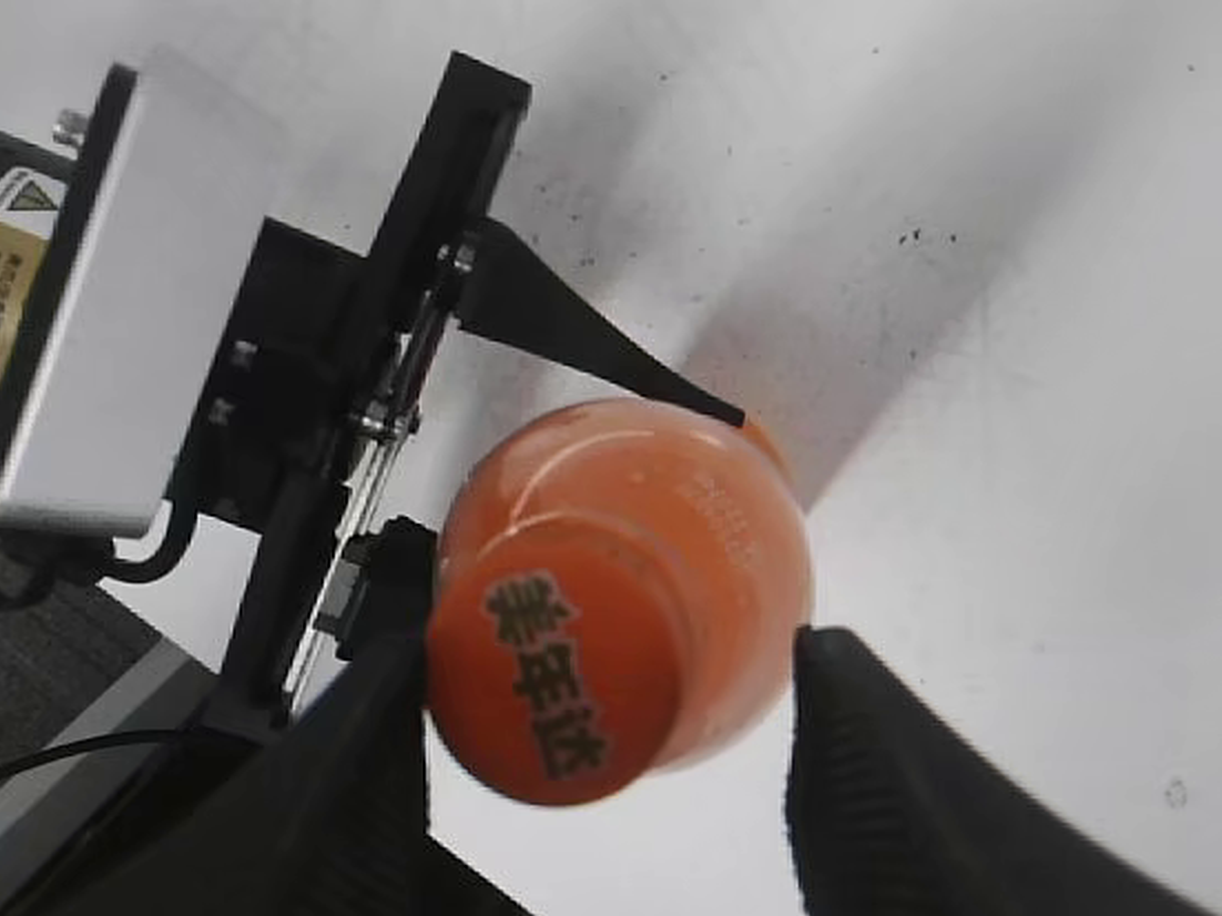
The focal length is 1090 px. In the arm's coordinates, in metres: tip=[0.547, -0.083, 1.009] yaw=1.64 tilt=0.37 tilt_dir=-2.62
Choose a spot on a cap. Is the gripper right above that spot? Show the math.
Cap: pixel (553, 675)
Where the gripper would land: (613, 719)
Error right in the picture ≈ -0.007 m
Error up in the picture ≈ 0.005 m
Picture right, in the arm's axes = (cos(yaw), sin(yaw)) = (cos(1.64), sin(1.64)) = (-0.069, 0.998)
Picture up, in the arm's axes = (-sin(yaw), cos(yaw)) = (-0.998, -0.069)
Move = error right × picture right + error up × picture up = -0.007 × (-0.069, 0.998) + 0.005 × (-0.998, -0.069) = (-0.005, -0.007) m
New position = tip + move = (0.547, -0.083) + (-0.005, -0.007) = (0.542, -0.090) m
Distance to move = √((-0.005)² + (-0.007)²) = 0.009 m
Lined up (within 0.02 m)? 0.009 < 0.02, so yes
